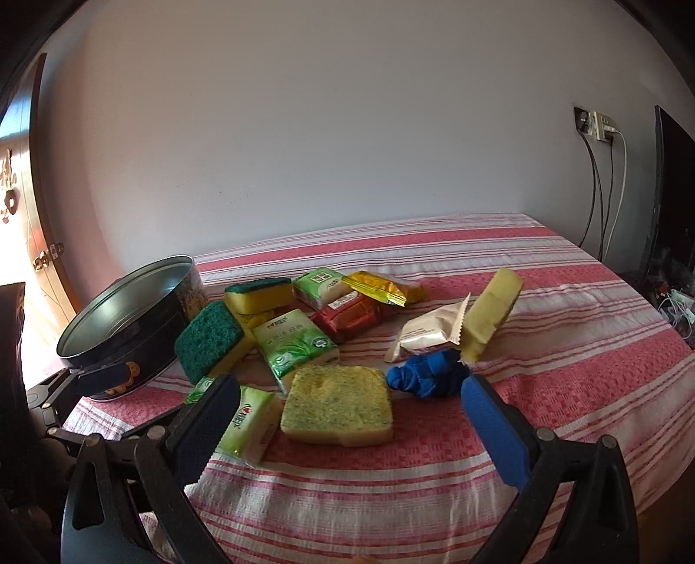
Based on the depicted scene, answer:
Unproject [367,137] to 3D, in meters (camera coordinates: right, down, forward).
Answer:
(0.033, -0.315, 0.452)

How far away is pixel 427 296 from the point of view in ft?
0.905

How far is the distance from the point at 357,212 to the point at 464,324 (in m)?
0.424

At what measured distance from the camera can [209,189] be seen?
509 millimetres

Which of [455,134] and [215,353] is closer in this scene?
[215,353]

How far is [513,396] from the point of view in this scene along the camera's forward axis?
0.148 m

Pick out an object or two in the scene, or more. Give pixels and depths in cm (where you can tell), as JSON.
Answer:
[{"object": "dark screen", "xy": [673, 195]}, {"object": "door", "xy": [22, 195]}, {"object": "worn yellow sponge", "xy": [338, 404], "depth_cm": 15.2}]

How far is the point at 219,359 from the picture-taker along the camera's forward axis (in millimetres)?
186

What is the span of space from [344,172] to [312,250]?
18.5 cm

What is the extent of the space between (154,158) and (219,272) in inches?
15.17

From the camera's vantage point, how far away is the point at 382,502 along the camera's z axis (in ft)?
0.369

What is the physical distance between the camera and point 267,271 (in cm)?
40.3

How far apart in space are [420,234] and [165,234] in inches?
24.61

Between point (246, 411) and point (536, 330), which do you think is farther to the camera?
point (536, 330)

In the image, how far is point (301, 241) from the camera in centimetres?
50.7

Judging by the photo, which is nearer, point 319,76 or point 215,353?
point 215,353

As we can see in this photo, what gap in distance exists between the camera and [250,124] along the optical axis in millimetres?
435

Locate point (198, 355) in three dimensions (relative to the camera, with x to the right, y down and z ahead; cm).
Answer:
(-12.3, 4.6, 18.9)
